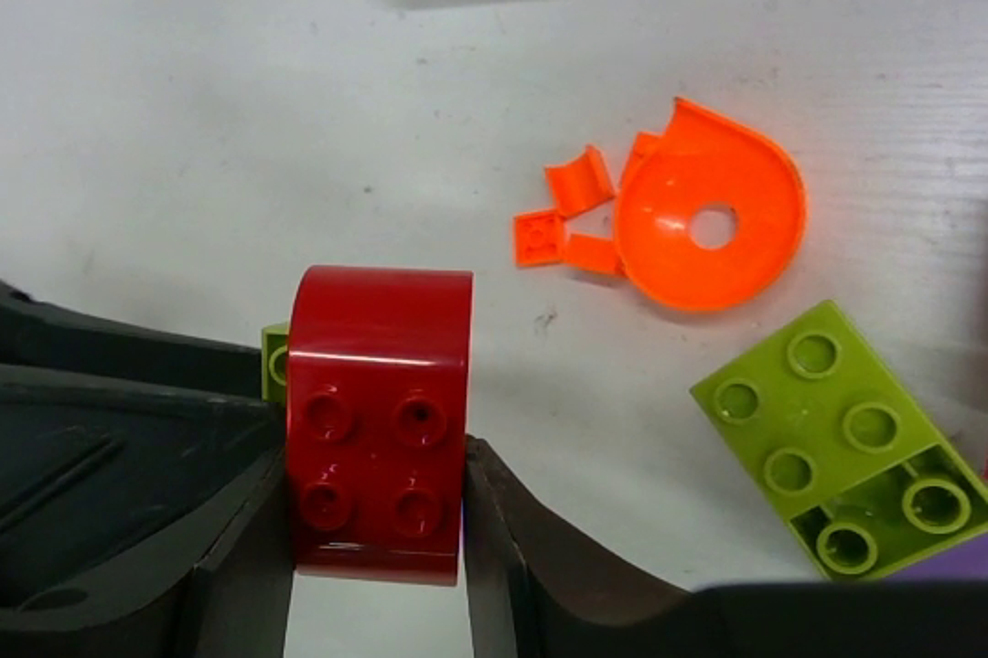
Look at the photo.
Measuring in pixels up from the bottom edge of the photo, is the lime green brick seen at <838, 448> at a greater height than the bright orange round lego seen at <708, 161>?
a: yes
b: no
b: no
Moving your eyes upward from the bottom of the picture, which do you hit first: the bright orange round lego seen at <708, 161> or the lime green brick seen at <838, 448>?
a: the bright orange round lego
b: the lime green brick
b: the lime green brick
